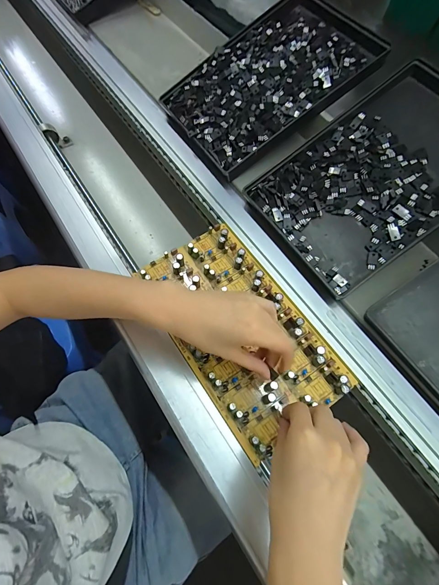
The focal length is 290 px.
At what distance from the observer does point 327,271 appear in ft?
1.231

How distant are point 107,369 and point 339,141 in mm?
544

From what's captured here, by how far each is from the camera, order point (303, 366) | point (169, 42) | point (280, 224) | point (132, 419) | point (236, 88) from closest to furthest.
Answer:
point (303, 366), point (280, 224), point (236, 88), point (132, 419), point (169, 42)

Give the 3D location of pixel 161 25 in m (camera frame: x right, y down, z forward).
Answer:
(-0.121, -0.549, 0.602)

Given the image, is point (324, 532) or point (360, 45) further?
point (360, 45)

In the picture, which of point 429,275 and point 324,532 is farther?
point 429,275

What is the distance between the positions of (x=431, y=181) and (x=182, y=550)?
594mm

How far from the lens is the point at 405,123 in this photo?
0.406 m

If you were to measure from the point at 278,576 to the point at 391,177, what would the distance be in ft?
1.400

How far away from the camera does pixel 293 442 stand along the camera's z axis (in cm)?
23.1

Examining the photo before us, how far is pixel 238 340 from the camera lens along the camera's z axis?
0.830 feet

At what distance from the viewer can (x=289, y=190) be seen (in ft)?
1.317

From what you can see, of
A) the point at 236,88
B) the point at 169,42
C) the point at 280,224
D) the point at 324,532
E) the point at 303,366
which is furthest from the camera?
the point at 169,42

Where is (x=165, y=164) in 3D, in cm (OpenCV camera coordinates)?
(-9.3, -21.7, 49.7)

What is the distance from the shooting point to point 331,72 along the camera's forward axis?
17.11 inches

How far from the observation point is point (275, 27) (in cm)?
47.0

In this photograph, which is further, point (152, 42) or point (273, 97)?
point (152, 42)

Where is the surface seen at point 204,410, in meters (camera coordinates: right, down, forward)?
(-0.016, 0.124, 0.307)

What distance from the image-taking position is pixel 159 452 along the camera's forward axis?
487 millimetres

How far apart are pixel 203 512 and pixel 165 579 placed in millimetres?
106

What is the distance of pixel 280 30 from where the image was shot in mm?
467

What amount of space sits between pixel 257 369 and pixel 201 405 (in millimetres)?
77

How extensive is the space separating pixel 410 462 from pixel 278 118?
461 mm
